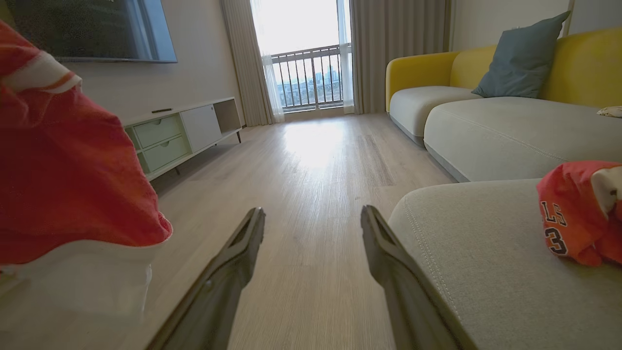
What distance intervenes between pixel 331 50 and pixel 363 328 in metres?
3.549

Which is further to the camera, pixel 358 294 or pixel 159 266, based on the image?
pixel 159 266

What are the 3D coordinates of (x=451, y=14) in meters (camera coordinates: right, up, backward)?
(1.728, 1.960, -2.859)

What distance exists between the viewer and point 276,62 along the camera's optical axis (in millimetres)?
3555

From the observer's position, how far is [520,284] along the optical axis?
253 mm

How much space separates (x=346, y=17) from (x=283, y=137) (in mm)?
1907

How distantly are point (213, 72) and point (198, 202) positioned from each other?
206.4cm

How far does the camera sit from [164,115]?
5.176 ft

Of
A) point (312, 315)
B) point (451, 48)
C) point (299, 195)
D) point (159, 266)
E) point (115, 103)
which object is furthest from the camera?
point (451, 48)

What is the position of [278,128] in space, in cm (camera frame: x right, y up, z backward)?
(-42.4, 62.6, -326.8)

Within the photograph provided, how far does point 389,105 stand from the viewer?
2.634 meters

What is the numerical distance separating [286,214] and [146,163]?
947 mm

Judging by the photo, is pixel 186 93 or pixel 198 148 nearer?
pixel 198 148

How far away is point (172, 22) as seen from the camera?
87.75 inches

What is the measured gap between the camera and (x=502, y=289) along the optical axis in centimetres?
25.6

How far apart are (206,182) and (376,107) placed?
262.9 centimetres

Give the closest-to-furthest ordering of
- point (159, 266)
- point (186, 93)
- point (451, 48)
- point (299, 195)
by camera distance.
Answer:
point (159, 266) < point (299, 195) < point (186, 93) < point (451, 48)

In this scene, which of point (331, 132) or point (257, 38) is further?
point (257, 38)

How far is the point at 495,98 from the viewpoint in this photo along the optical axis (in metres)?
1.264

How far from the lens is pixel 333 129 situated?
2.755 metres

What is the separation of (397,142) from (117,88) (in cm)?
211.3

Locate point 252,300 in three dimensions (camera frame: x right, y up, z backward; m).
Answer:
(-0.173, -0.382, -0.729)

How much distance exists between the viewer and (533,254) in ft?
0.918
